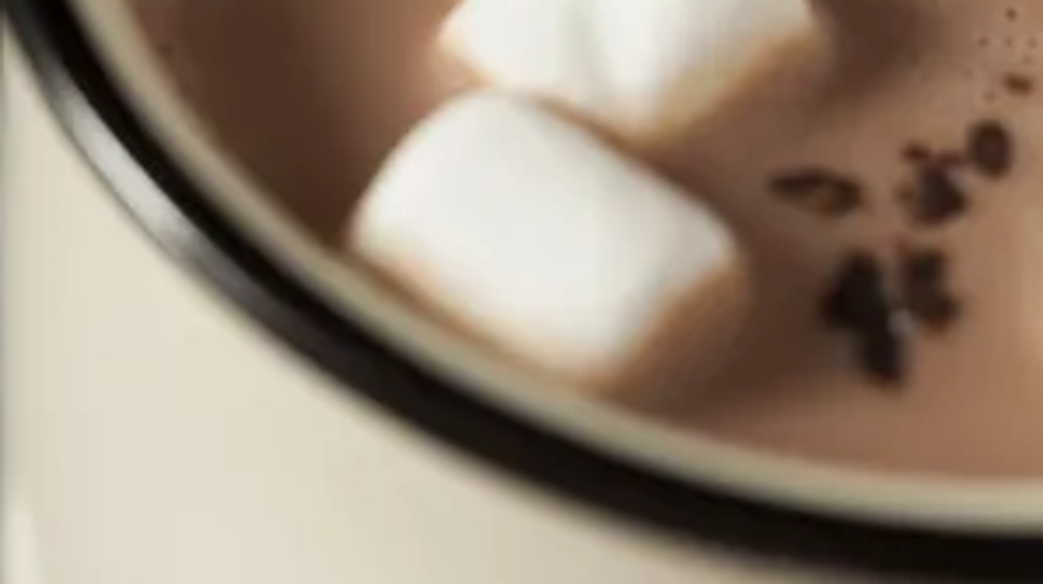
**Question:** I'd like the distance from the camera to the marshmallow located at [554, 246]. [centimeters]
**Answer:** 21.7 cm

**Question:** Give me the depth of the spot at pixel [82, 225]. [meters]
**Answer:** 0.217 m

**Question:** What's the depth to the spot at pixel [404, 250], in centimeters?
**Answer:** 21.7 cm

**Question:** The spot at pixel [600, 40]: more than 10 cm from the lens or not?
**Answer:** yes

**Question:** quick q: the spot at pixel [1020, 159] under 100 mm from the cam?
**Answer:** no

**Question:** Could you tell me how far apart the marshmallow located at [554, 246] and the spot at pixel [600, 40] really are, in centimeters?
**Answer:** 1.4 cm

